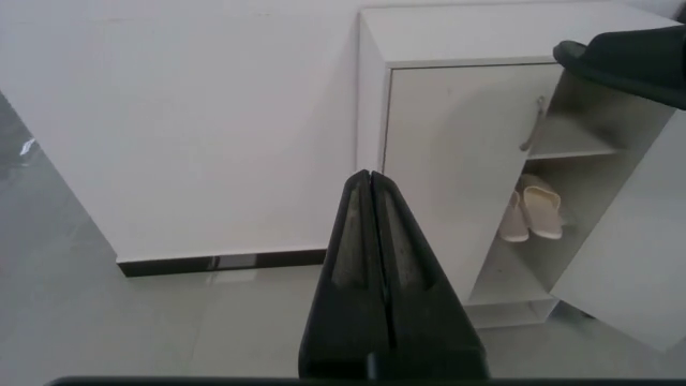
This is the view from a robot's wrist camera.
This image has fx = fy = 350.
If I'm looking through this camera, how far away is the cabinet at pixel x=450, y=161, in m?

0.657

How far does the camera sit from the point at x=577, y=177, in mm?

908

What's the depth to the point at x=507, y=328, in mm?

1121

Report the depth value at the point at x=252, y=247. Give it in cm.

120.8

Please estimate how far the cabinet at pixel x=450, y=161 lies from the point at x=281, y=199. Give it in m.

0.576

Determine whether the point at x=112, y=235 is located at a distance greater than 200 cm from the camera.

No.

